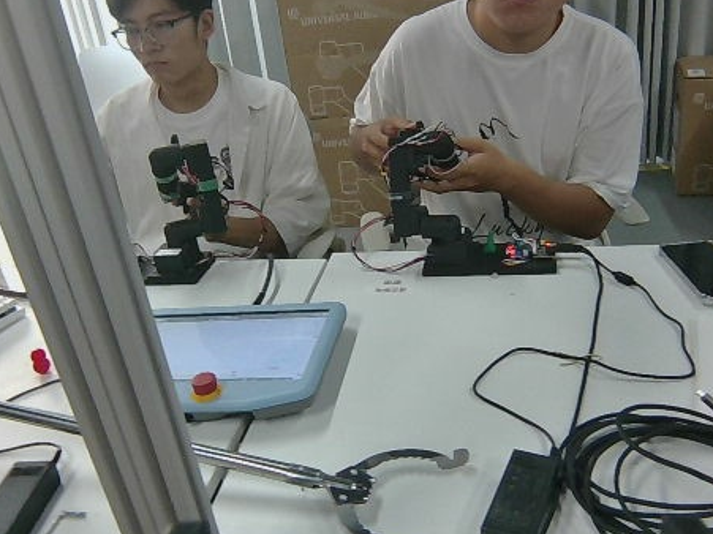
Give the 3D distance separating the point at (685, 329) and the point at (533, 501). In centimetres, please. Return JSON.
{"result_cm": 37}
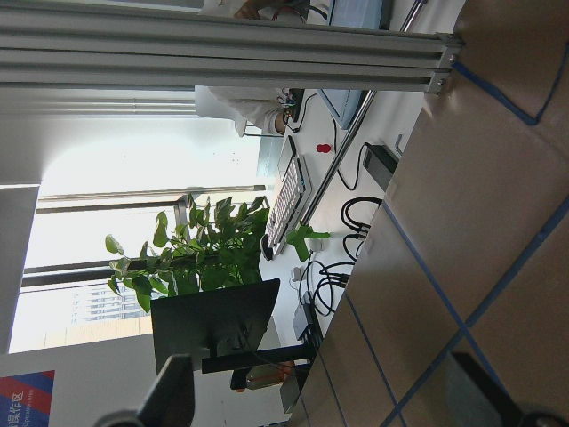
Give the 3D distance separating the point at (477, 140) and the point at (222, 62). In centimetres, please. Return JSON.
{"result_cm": 29}
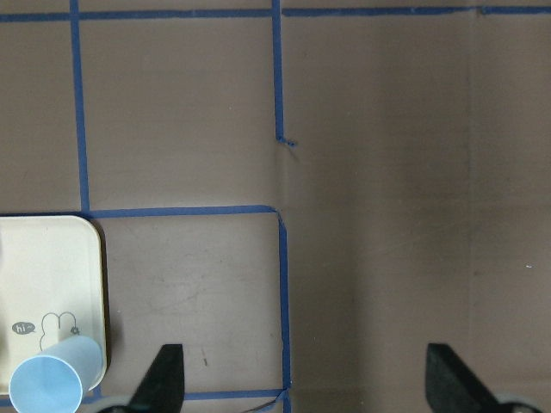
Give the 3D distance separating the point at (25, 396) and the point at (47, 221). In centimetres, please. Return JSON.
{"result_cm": 20}
